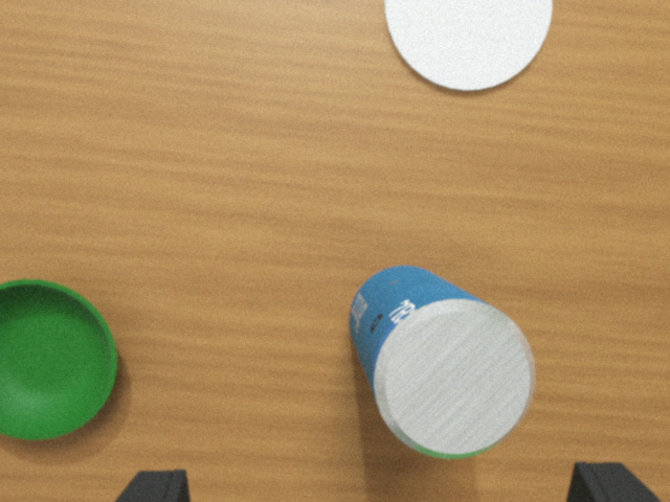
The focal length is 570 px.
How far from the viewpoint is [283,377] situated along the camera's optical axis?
0.344m

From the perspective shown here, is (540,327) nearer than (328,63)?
No

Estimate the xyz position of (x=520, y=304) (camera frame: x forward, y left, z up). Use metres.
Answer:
(0.349, -0.114, -0.033)

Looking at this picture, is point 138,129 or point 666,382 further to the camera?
point 666,382

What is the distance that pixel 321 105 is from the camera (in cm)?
33.0

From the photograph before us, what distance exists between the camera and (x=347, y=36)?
1.074ft

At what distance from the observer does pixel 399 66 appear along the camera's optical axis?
0.331 meters

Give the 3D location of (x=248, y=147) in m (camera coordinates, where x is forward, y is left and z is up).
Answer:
(0.330, 0.050, 0.060)

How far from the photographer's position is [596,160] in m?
0.344

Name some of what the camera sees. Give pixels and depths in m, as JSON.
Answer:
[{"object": "bowl", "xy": [51, 360], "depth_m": 0.330}, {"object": "can", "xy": [441, 363], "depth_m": 0.223}, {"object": "coaster", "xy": [467, 38], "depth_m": 0.328}]

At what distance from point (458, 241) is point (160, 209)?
177 mm

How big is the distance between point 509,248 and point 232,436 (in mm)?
204

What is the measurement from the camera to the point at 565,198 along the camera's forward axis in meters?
0.345

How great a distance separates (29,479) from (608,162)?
39.8cm

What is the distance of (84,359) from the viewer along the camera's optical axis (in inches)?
13.03

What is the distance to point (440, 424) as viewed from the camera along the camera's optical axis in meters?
0.225

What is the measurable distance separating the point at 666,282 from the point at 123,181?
0.336 metres

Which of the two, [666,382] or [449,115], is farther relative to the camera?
[666,382]
